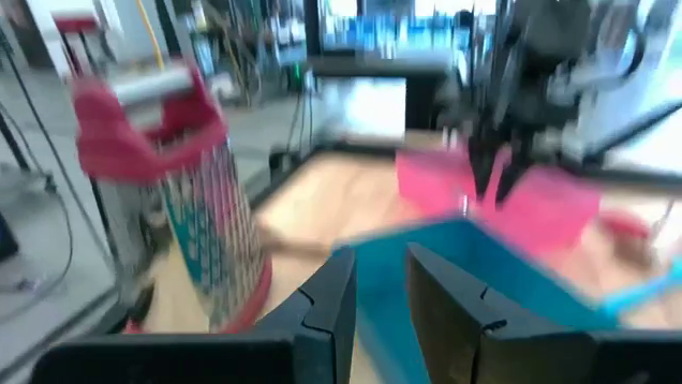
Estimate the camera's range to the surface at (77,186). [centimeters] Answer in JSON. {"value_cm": 265}
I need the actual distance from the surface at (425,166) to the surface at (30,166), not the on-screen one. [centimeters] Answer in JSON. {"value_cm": 332}
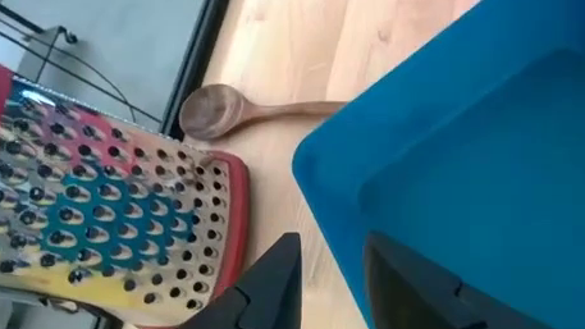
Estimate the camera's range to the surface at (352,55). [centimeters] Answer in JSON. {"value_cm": 34}
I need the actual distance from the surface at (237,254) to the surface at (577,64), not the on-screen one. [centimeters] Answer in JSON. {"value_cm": 25}
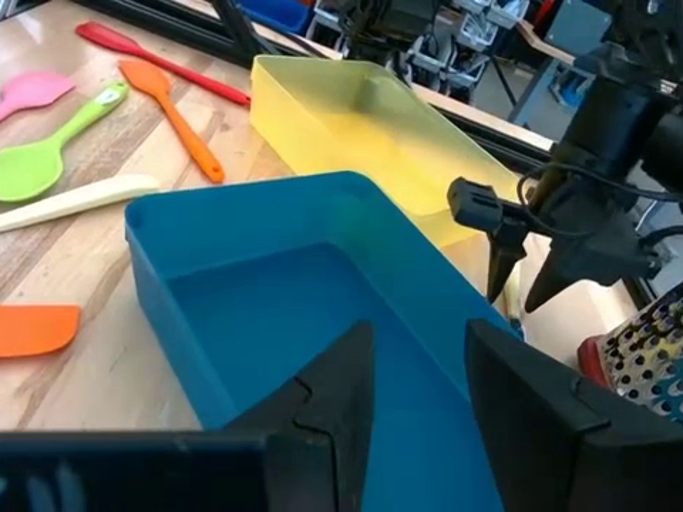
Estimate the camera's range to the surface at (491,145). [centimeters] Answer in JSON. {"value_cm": 65}
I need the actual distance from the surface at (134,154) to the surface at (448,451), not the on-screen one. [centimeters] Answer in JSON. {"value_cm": 35}
